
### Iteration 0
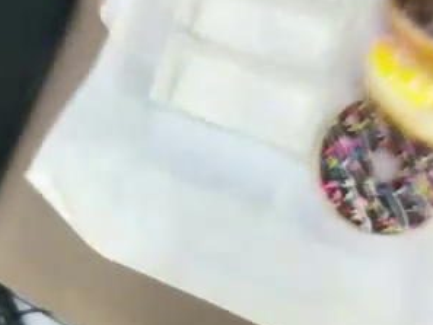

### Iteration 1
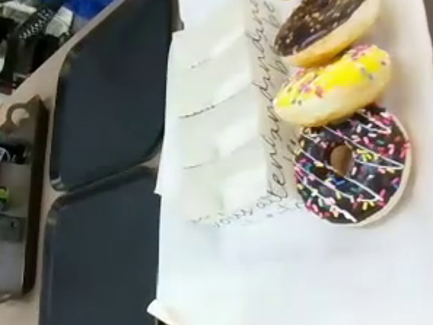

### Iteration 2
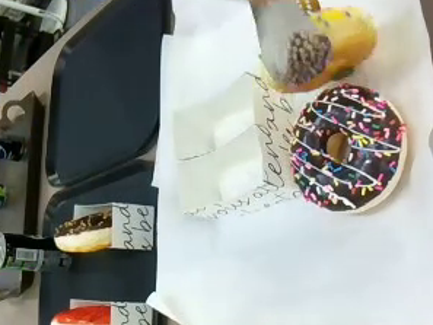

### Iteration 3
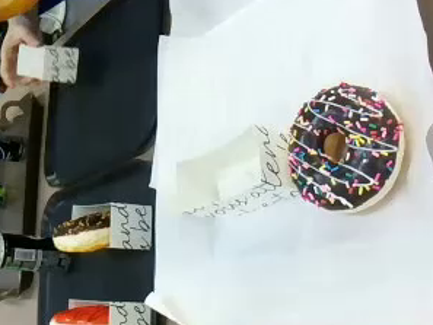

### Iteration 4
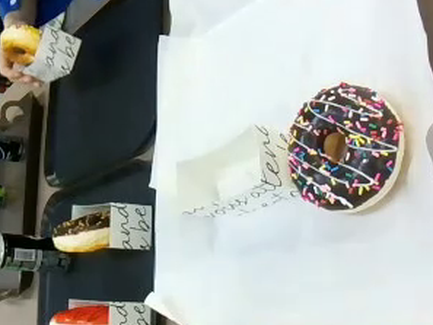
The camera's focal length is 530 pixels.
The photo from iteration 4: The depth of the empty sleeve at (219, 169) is 0.463 m.
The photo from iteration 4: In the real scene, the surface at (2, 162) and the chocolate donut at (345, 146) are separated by 0.767 m, point to point.
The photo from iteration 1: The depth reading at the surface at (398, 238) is 0.355 m.
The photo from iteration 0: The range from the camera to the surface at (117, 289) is 0.357 m.
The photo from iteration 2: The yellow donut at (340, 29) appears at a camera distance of 0.362 m.
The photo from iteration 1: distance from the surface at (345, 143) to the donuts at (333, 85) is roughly 0.044 m
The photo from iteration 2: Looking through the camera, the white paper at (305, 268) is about 0.412 m away.
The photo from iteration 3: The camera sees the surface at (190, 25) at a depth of 0.565 m.
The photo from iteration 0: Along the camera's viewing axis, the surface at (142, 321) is 0.352 m out.
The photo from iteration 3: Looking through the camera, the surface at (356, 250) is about 0.379 m away.
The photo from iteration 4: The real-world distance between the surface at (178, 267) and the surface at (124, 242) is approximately 0.089 m.
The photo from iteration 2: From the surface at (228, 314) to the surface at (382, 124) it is 0.214 m.
